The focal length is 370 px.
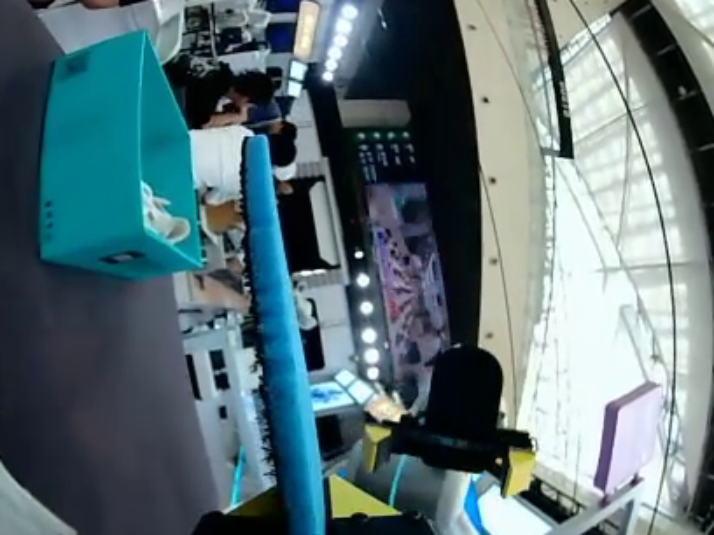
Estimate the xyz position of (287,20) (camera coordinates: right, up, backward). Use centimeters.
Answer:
(-102.0, 440.1, -534.8)

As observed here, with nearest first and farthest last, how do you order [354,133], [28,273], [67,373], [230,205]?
[28,273] < [67,373] < [230,205] < [354,133]

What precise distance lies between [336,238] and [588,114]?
5.13 meters

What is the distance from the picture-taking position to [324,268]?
6.64 m

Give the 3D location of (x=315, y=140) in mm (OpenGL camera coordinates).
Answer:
(-724, 2448, -6781)

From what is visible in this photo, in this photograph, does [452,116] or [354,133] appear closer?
[452,116]

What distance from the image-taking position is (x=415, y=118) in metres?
6.88

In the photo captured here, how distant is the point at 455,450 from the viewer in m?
0.28

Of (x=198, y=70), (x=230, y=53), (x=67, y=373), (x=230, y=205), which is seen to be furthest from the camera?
(x=230, y=53)

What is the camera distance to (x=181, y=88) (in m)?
1.30

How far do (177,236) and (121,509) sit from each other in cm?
46.2

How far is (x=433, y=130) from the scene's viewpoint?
21.913 feet

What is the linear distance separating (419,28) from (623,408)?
6732 mm

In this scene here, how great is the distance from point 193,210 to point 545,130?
6.60 meters

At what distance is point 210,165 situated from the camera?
1571mm

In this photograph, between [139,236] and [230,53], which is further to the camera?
[230,53]

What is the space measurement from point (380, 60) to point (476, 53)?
193.5cm

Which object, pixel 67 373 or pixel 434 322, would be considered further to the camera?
pixel 434 322

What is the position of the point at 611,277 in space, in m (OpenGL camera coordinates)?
(3.901, 0.053, -4.711)

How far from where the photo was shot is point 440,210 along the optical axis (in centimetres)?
680.1

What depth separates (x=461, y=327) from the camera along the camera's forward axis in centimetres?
655.6

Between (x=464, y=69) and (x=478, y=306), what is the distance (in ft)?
13.92

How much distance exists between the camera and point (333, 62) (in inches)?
260.54
